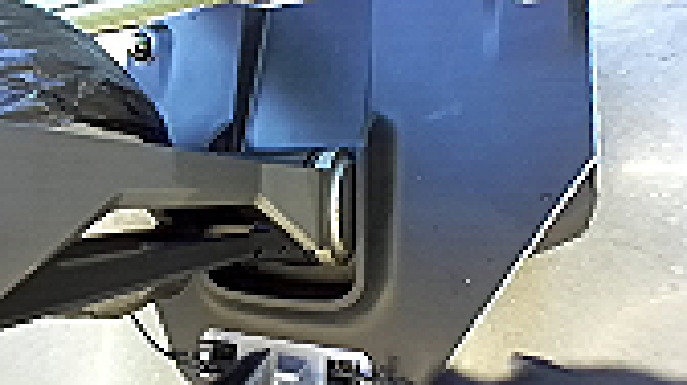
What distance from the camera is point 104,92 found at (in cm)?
27.7

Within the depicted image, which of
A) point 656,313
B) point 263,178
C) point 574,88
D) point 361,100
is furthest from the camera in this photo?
point 656,313

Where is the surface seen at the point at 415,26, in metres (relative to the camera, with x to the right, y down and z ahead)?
(0.085, -0.190, 0.423)

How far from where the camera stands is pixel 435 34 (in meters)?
0.414

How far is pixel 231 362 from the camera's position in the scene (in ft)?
1.464

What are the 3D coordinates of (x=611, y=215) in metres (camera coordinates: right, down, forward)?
(0.417, 0.036, 0.565)

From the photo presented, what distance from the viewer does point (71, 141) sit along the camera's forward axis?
147 millimetres

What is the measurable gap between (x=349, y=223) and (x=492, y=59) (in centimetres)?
23.2

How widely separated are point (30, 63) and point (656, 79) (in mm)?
762

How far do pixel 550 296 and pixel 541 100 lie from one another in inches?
14.35

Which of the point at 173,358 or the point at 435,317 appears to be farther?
the point at 173,358

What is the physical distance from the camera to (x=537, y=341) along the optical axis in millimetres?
590

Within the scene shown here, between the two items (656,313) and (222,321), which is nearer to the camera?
(222,321)

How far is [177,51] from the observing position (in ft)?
1.809

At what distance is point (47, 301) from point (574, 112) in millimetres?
424

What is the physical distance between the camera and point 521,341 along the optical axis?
0.599 m

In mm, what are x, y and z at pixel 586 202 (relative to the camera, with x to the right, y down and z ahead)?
(251, 11, 374)

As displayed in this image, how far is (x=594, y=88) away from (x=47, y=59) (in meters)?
0.466

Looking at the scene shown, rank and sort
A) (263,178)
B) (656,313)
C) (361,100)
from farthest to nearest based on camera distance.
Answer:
(656,313) > (361,100) > (263,178)

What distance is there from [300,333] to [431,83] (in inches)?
12.51

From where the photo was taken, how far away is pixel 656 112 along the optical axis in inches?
21.79

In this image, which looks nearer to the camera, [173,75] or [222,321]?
[222,321]

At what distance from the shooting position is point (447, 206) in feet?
1.256
